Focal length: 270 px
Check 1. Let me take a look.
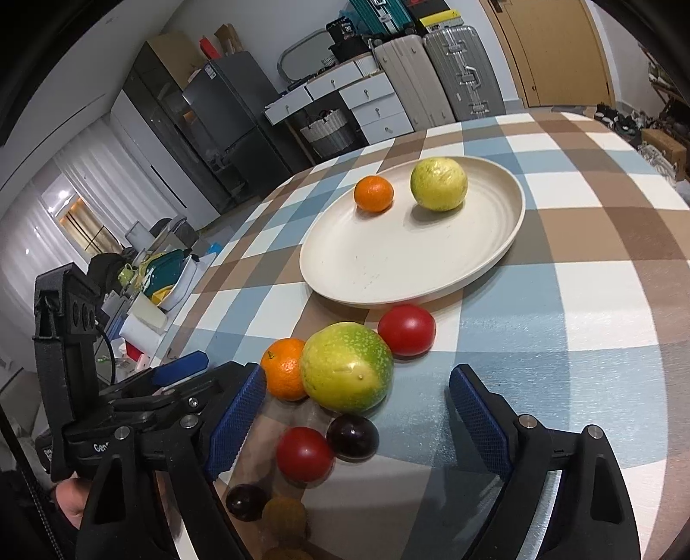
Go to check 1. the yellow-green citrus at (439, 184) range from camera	19 centimetres
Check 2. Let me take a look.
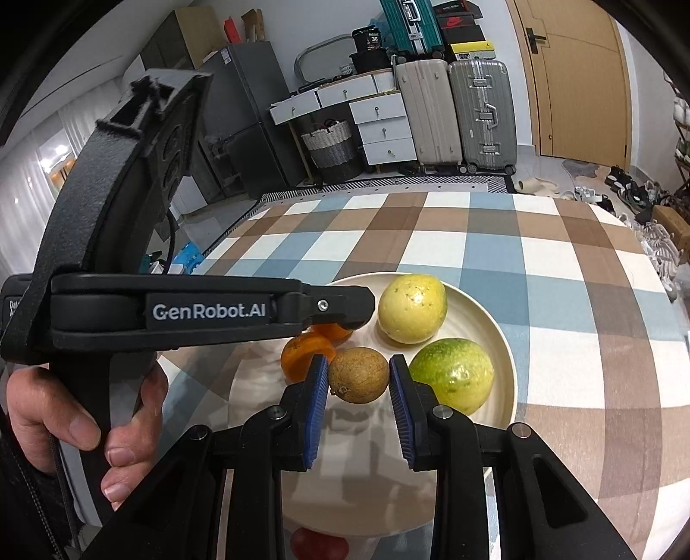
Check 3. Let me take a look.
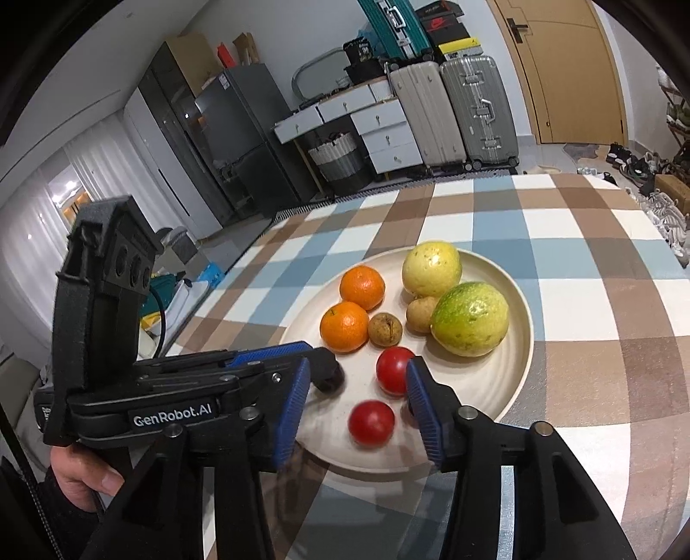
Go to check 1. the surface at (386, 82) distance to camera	138 centimetres
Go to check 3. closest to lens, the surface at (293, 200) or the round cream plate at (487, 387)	The round cream plate at (487, 387)
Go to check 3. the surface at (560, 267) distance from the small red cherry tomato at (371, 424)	21 centimetres
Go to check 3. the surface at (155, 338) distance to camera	68 centimetres
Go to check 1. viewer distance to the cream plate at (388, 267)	21 centimetres
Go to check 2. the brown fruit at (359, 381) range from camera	11 centimetres
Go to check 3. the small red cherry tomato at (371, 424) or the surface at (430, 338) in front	The small red cherry tomato at (371, 424)
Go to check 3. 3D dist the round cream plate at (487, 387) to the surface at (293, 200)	264 centimetres
